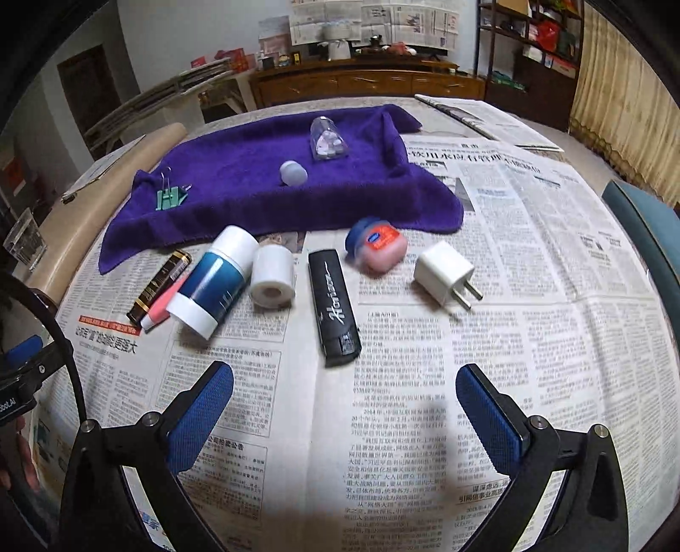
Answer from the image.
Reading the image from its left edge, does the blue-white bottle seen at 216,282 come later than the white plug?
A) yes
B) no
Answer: B)
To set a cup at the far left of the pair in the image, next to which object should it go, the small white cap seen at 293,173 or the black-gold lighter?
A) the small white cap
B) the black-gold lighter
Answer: B)
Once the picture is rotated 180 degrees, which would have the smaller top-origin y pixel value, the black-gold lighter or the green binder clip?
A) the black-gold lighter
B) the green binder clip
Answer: A)
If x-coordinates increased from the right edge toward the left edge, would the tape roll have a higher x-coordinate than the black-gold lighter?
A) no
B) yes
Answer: A)
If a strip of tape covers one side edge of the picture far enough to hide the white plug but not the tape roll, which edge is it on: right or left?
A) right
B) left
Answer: A)
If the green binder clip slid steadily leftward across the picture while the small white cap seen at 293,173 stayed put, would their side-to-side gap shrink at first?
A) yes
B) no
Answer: B)
